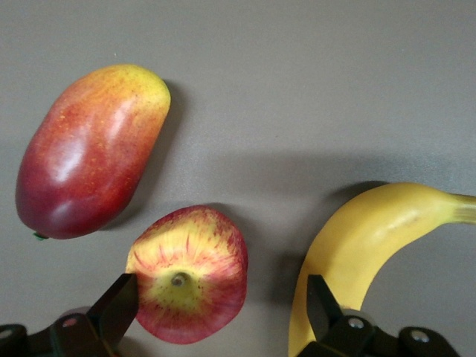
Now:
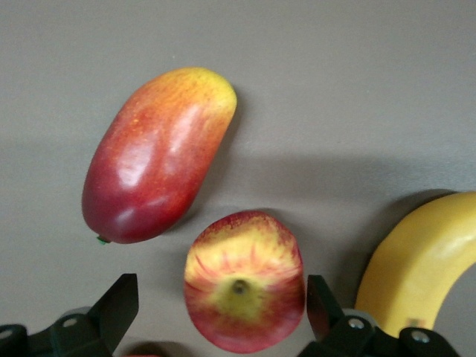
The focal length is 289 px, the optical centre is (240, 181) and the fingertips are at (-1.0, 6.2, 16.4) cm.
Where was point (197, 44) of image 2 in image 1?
[137, 41]
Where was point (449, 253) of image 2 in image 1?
[372, 242]
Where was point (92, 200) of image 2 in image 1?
[23, 196]
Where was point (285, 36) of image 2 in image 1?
[223, 33]
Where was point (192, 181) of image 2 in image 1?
[123, 176]
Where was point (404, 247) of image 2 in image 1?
[333, 238]
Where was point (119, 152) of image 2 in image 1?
[46, 148]
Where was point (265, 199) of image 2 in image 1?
[208, 194]
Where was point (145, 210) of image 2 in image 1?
[76, 205]
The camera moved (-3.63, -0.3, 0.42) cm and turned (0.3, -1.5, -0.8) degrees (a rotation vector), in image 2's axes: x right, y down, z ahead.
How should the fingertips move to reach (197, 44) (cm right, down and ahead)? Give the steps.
Match in image 1: (137, 41)
Lens distortion: small
Without the rotation = (137, 41) rotated by (-0.3, 1.5, 0.8) degrees = (148, 43)
Disparity in x = 148 − 197 = -49 px
Pixels from centre = 148 − 240 = -92 px
Depth = (focal length × move right − pixels from centre × move ahead) ÷ disparity = (289 × (-3.63) − (-92) × 0.42) ÷ (-49) = (-1049.07 − (-38.64)) ÷ (-49) = -1010.43 ÷ (-49) = 20.6 cm
Right of the camera = (x − centre x) × depth ÷ focal length = (197 − 240) × 20.6 ÷ 289 = -3.1 cm
Down from the camera = (y − centre y) × depth ÷ focal length = (44 − 181) × 20.6 ÷ 289 = -9.8 cm
From the fingertips = (right, down, depth) − fingertips = (-3.1, -9.8, 20.6) − (-1.0, 6.2, 16.4) = (-2.1, -16.0, 4.2) cm
Would the fingertips close on that exact spot? no
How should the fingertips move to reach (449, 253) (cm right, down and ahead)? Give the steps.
Match in image 1: (372, 242)
Lens distortion: small
Without the rotation = (372, 242) rotated by (-0.3, 1.5, 0.8) degrees = (381, 246)
Disparity in x = 381 − 449 = -68 px
Pixels from centre = 381 − 240 = 141 px
Depth = (focal length × move right − pixels from centre × move ahead) ÷ disparity = (289 × (-3.63) − 141 × 0.42) ÷ (-68) = (-1049.07 − 59.22) ÷ (-68) = -1108.29 ÷ (-68) = 16.3 cm
Right of the camera = (x − centre x) × depth ÷ focal length = (449 − 240) × 16.3 ÷ 289 = 11.8 cm
Down from the camera = (y − centre y) × depth ÷ focal length = (253 − 181) × 16.3 ÷ 289 = 4.1 cm
From the fingertips = (right, down, depth) − fingertips = (11.8, 4.1, 16.3) − (-1.0, 6.2, 16.4) = (12.8, -2.1, -0.1) cm
Would the fingertips close on that exact spot? no
